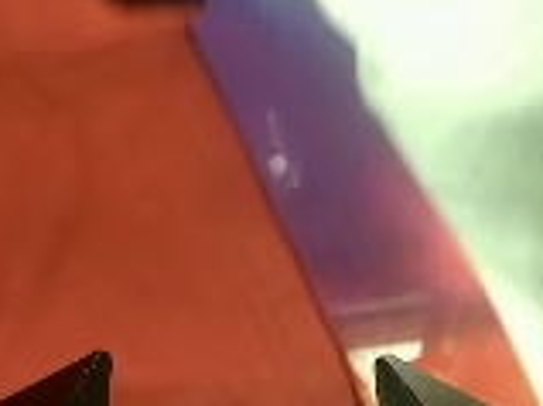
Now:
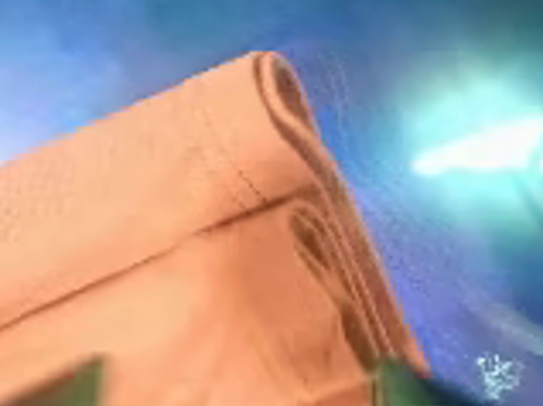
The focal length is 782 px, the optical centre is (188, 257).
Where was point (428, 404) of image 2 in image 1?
on the gripper
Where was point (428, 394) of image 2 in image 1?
on the gripper
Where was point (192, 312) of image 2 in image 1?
out of view
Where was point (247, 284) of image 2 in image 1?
out of view
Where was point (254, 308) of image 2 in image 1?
out of view
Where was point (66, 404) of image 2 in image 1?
on the gripper
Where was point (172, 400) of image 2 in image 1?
out of view
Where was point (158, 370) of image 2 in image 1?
out of view
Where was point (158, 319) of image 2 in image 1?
out of view
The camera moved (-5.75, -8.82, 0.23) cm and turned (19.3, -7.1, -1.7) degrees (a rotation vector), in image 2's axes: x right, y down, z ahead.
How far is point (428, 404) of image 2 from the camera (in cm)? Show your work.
In image 1: it moves with the camera, so can't triangulate
Estimated depth ≈ 13.5 cm
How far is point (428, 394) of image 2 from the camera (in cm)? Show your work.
In image 1: it moves with the camera, so can't triangulate
Estimated depth ≈ 13.9 cm
